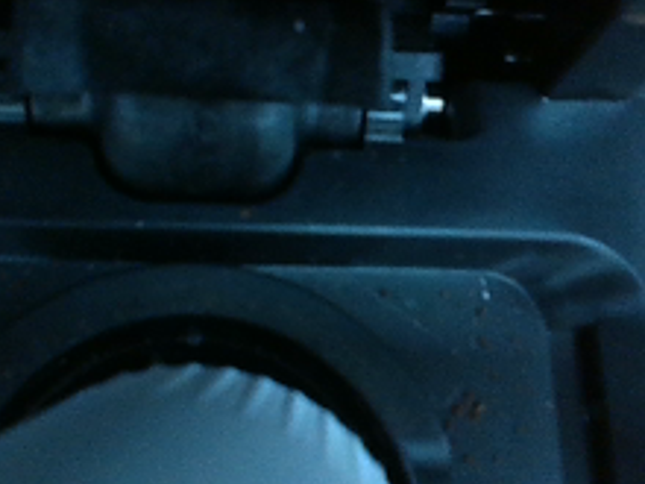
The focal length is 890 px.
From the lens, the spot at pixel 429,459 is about 0.097 m away.
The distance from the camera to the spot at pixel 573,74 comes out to 0.106 m.
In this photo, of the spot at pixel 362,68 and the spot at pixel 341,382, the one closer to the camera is the spot at pixel 362,68.
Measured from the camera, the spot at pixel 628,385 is 0.106 m away.
